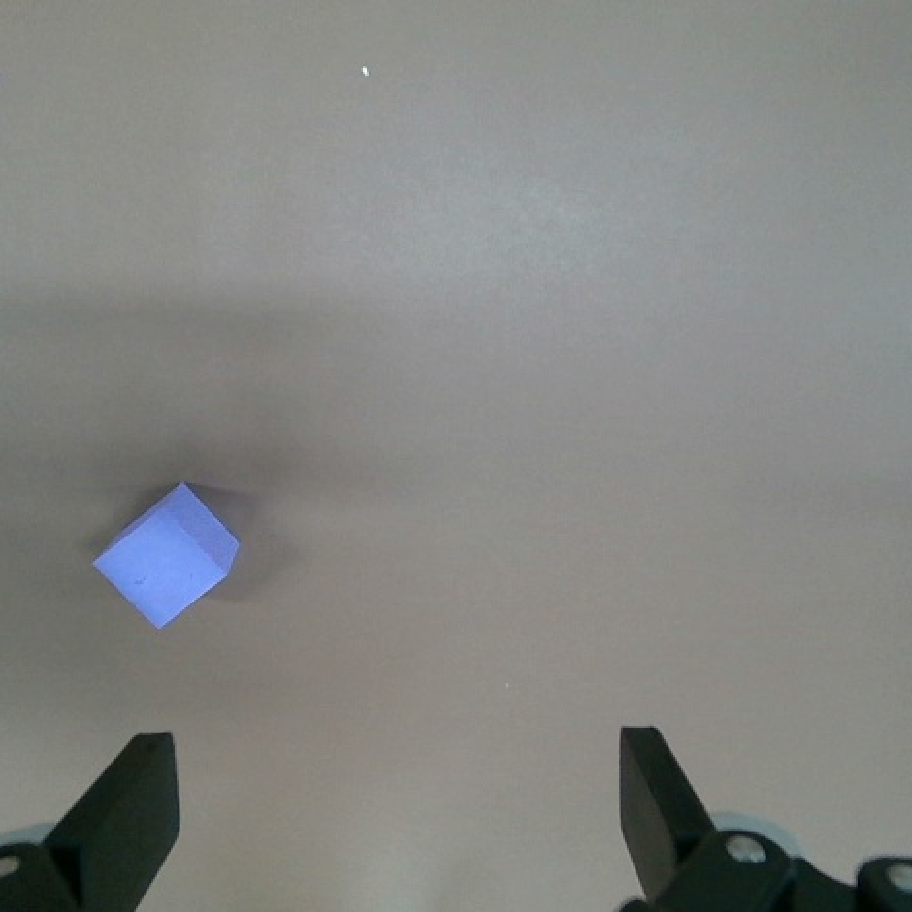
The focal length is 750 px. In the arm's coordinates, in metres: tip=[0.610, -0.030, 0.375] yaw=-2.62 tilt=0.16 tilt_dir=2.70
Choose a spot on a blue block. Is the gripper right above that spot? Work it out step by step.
Blue block: pixel (175, 553)
Spot straight below the gripper: (378, 422)
Offset right in the picture ≈ -0.132 m
Offset up in the picture ≈ -0.071 m
Picture right, in the arm's axes = (cos(yaw), sin(yaw)) = (cos(-2.62), sin(-2.62)) = (-0.867, -0.498)
Picture up, in the arm's axes = (-sin(yaw), cos(yaw)) = (0.498, -0.867)
Move = offset right * picture right + offset up * picture up = -0.132 * (-0.867, -0.498) + (-0.071) * (0.498, -0.867) = (0.079, 0.127) m
Goal = tip + move = (0.610, -0.030) + (0.079, 0.127) = (0.689, 0.097) m
Length of the move = sqrt(0.079^2 + 0.127^2) = 0.150 m
Lined up (within 0.02 m)? 0.150 >= 0.02, so no
